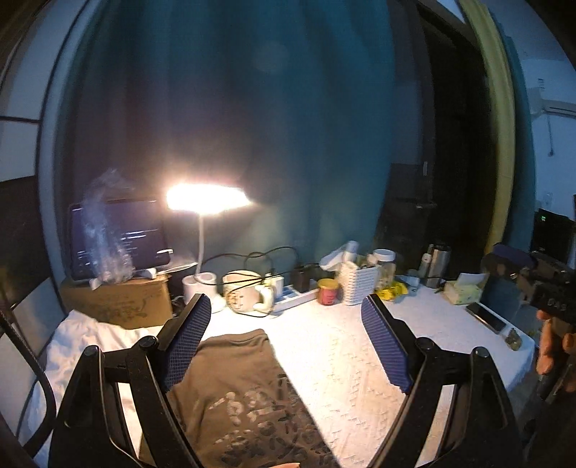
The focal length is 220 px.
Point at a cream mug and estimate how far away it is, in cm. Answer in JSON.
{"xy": [245, 295], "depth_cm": 50.1}
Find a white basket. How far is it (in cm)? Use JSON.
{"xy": [360, 284], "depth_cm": 56.1}
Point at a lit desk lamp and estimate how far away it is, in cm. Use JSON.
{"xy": [207, 198], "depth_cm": 38.5}
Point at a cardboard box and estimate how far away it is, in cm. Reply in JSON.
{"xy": [119, 302], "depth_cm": 32.8}
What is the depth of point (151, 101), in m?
0.35
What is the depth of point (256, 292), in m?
0.51
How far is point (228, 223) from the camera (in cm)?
50.9
